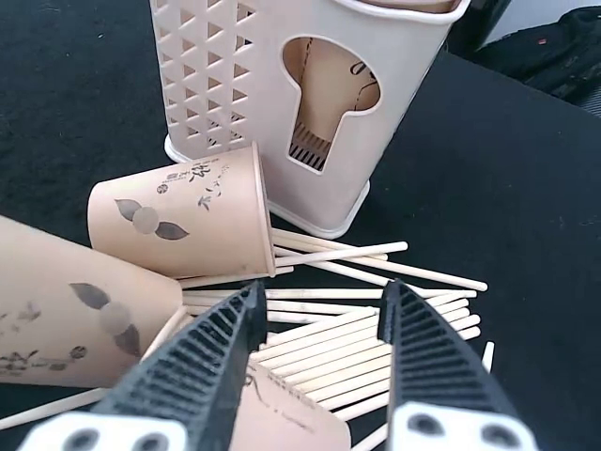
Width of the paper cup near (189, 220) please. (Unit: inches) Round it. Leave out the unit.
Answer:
2
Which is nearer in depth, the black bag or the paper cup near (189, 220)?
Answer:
paper cup
